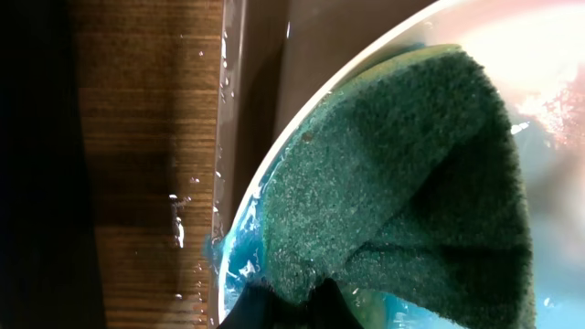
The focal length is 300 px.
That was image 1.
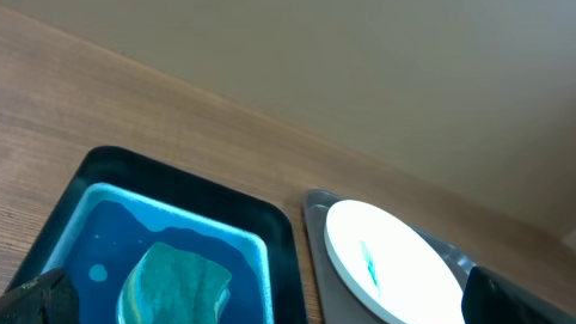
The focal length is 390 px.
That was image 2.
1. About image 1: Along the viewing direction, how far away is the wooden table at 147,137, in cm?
9.0 centimetres
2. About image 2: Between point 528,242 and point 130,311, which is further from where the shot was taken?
Point 528,242
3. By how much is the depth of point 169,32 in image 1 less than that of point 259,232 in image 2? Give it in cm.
28.6 centimetres
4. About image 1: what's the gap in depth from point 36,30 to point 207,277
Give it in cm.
3.3 centimetres
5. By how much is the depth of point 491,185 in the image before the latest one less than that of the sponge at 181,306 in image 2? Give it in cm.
15.0 centimetres
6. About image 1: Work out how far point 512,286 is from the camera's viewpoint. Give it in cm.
10.0 centimetres
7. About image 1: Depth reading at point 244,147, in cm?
9.1 centimetres
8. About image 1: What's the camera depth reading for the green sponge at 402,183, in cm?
8.3 centimetres
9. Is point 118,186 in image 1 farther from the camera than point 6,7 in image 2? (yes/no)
No
